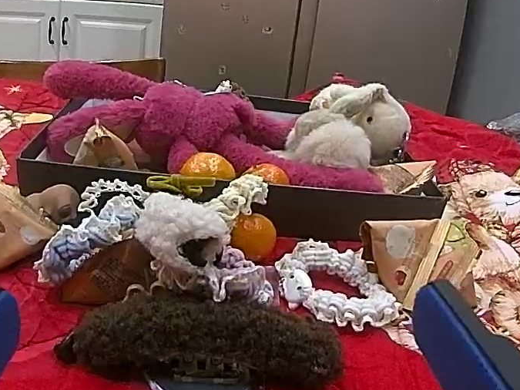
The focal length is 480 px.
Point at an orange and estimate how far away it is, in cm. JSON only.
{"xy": [202, 163], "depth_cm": 33.1}
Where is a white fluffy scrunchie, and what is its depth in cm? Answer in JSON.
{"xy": [377, 305], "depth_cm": 24.2}
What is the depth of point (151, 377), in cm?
19.6
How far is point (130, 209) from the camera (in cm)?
24.6
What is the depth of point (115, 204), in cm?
24.4
